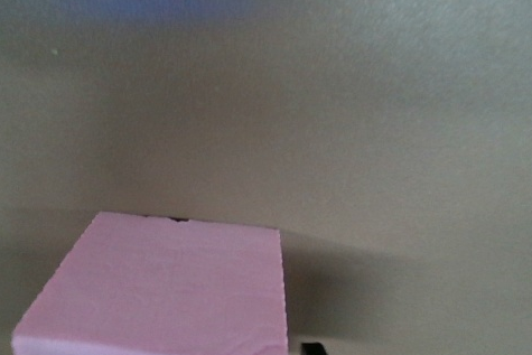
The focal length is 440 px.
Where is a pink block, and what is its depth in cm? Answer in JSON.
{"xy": [149, 346], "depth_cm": 10.1}
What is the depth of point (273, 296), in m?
0.119
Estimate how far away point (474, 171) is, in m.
0.131
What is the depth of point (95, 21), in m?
0.124
